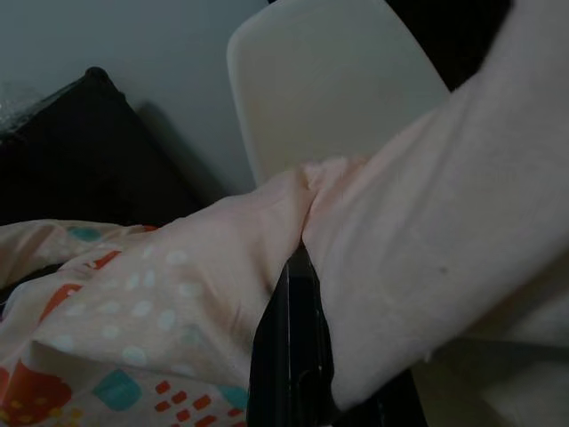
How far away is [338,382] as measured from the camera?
6.3 centimetres

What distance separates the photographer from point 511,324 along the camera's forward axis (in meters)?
0.06

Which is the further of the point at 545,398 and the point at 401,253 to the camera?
the point at 545,398

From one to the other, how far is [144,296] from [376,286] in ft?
0.25

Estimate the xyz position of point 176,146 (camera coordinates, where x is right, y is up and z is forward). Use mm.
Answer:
(-260, 151, 865)

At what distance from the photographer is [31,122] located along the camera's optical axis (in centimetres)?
52.7

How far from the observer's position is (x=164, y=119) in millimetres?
829

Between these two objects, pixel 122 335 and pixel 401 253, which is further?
pixel 122 335

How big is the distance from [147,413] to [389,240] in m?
0.12

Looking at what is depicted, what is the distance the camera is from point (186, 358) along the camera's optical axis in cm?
9.7

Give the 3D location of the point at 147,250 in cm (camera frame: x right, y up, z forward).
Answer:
(-4.6, -1.4, 12.0)

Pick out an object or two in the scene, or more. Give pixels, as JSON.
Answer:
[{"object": "black case", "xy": [90, 150]}]

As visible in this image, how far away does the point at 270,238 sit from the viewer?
10.8 centimetres

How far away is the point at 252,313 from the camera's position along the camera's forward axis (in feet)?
0.32

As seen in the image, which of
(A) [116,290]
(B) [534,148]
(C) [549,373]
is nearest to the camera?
(B) [534,148]

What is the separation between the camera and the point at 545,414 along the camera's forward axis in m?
0.10

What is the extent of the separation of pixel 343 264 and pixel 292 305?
1.3cm
